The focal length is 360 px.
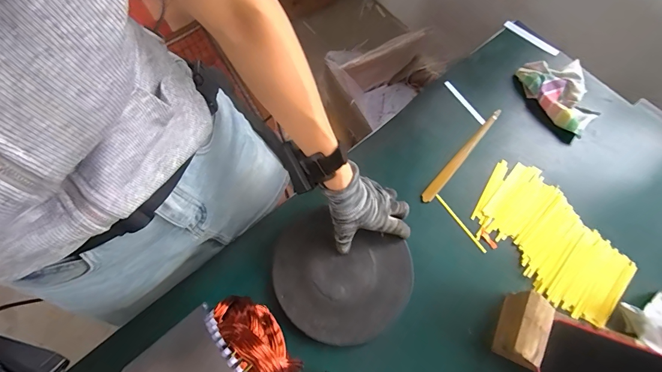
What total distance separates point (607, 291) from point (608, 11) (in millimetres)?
1084

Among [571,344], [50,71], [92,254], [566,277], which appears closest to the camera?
[50,71]

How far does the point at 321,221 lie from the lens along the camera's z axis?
0.534 meters

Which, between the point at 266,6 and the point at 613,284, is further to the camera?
the point at 613,284

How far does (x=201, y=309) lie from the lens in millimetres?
410

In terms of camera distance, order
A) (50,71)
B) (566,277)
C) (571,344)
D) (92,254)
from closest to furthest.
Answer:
1. (50,71)
2. (92,254)
3. (571,344)
4. (566,277)

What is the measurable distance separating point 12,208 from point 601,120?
765 mm

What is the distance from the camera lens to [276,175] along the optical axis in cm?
63.8

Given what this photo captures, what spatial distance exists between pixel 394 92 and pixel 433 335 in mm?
919

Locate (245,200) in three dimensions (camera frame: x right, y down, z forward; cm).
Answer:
(-14.0, 2.4, 58.9)

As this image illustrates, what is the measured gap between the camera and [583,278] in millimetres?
506

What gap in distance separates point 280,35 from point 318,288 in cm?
32.8

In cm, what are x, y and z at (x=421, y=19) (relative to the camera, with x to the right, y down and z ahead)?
(39.4, -72.6, 156.6)

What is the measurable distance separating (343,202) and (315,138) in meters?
0.090

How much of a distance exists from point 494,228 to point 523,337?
0.529ft

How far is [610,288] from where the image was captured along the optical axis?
1.651 ft

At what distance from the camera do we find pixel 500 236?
537mm

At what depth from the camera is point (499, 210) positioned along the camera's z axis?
21.58 inches

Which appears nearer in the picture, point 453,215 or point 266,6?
point 266,6

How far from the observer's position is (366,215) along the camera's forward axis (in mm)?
464

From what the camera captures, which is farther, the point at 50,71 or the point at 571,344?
the point at 571,344

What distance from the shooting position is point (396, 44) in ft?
3.367

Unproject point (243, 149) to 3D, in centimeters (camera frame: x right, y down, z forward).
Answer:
(-13.0, -5.4, 53.5)
